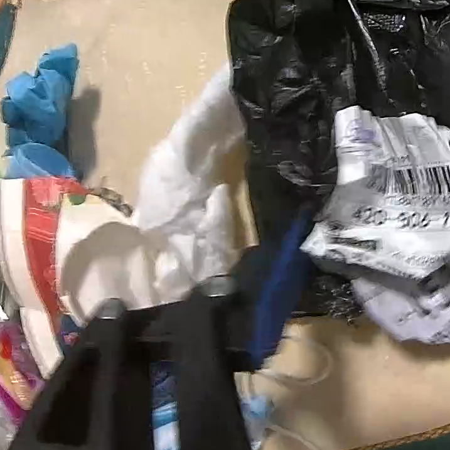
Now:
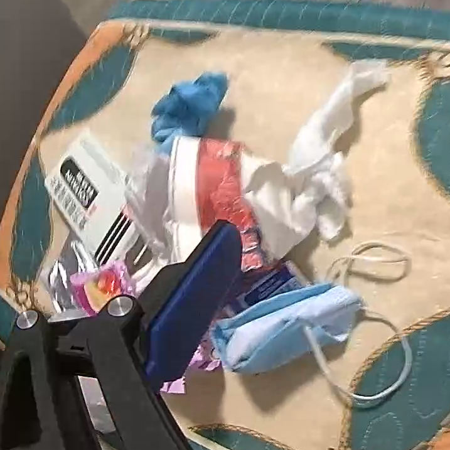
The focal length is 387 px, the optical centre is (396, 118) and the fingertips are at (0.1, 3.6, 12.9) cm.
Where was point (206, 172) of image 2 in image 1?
[33, 233]
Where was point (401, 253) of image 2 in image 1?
[326, 356]
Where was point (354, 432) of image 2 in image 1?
out of view
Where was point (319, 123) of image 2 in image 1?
[181, 142]
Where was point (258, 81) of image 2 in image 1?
[128, 42]
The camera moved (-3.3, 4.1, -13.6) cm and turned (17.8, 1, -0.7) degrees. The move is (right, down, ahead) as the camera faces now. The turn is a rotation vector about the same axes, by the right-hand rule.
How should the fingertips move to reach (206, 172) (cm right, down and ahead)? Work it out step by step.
In image 1: (33, 233)
Lens distortion: too large to triangulate
Depth ≈ 21.1 cm
Right of the camera ≈ -11.5 cm
Down from the camera ≈ 3.2 cm
From the fingertips = (right, down, depth) − fingertips = (-11.5, 3.2, 21.1) − (0.1, 3.6, 12.9) = (-11.6, -0.4, 8.2) cm
Is that point where the fingertips would close? no
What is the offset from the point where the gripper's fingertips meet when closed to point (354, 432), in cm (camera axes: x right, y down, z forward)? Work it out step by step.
In image 1: out of view, so can't triangulate
Depth ≈ 16.3 cm
Right of the camera ≈ -2.4 cm
Down from the camera ≈ 17.6 cm
From the fingertips = (right, down, depth) − fingertips = (-2.4, 17.6, 16.3) − (0.1, 3.6, 12.9) = (-2.5, 14.0, 3.4) cm
Is that point where the fingertips would close? no
